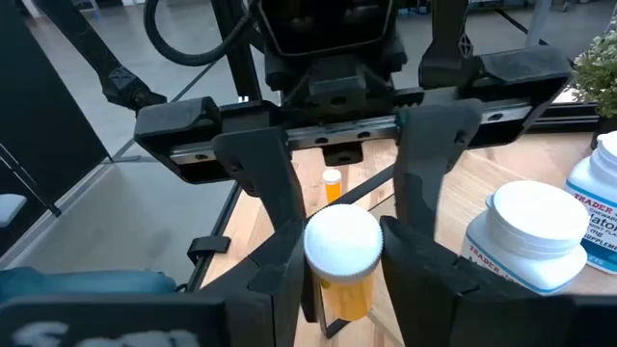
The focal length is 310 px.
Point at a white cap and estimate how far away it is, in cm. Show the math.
Pixel: (343, 236)
Endpoints: (343, 204), (343, 281)
Size in pixels = 281 - 204 = 77 px
Real size ≈ 2.5 cm
Depth = focal length × real size / size in pixels = 310 × 2.5 / 77 = 10.1 cm
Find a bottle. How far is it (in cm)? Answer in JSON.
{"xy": [523, 235], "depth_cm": 14.1}
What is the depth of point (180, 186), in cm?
195.2
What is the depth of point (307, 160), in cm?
58.1
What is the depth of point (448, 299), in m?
0.06
